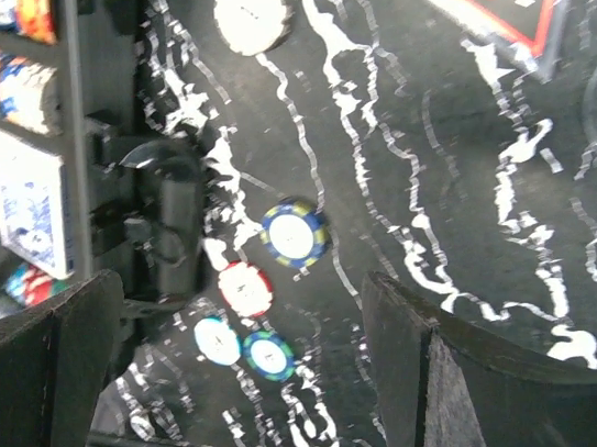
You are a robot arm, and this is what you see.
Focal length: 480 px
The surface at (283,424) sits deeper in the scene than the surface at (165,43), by 3 inches.
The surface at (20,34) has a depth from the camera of 10 inches.
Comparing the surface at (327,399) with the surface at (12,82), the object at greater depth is the surface at (327,399).
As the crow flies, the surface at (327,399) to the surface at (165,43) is 10 inches.
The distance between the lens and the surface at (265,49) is 9 inches.
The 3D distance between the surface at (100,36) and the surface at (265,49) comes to 3 inches.
